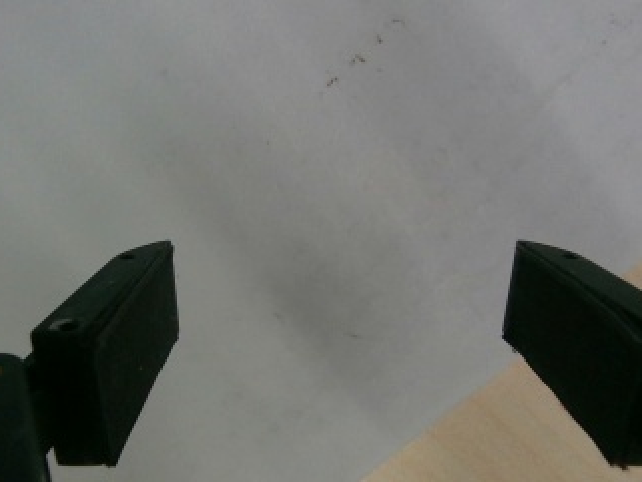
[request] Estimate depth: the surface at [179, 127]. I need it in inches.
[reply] About 5.8 in.
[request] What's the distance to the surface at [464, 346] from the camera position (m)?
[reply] About 0.157 m.
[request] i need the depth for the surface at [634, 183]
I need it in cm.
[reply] About 15.3 cm.
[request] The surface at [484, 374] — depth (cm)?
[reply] About 15.8 cm.
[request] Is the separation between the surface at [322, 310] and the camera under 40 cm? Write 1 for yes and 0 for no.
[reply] 1
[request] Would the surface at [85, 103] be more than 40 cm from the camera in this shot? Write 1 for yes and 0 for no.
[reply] 0
